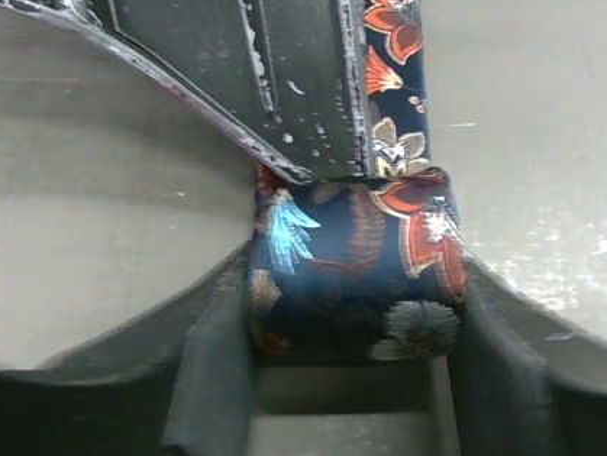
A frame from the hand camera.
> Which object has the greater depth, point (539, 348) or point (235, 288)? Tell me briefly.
Between point (235, 288) and point (539, 348), the one that lies farther from the camera is point (235, 288).
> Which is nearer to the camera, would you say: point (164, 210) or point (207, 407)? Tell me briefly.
Depth-wise, of point (164, 210) and point (207, 407), the nearer is point (207, 407).
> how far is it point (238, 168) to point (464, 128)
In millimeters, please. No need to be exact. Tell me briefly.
Point (238, 168) and point (464, 128) are 70 millimeters apart.
